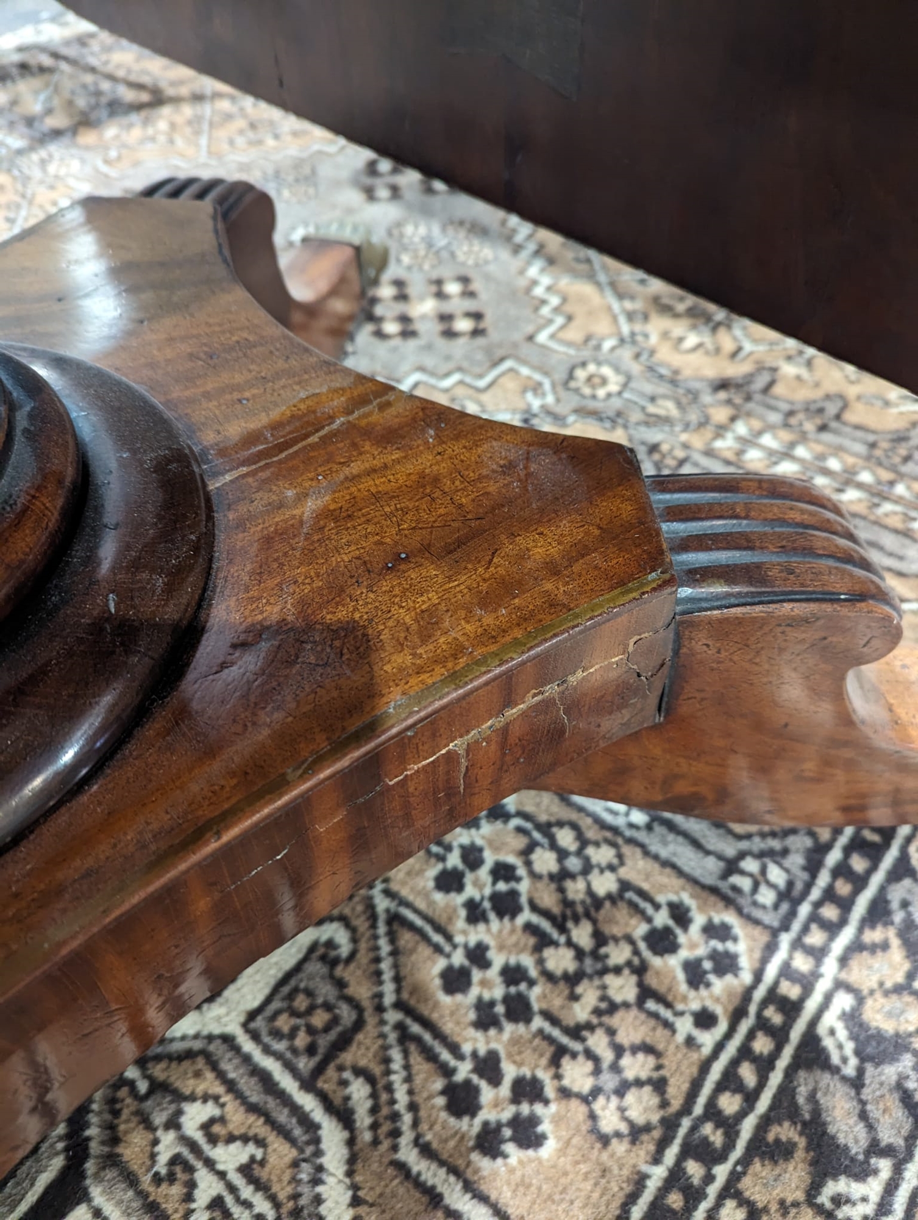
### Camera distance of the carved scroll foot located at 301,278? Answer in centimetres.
101.0 cm

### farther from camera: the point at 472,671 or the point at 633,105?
the point at 633,105

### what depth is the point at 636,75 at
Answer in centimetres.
94.9 cm

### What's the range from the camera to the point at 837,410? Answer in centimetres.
97.1 cm

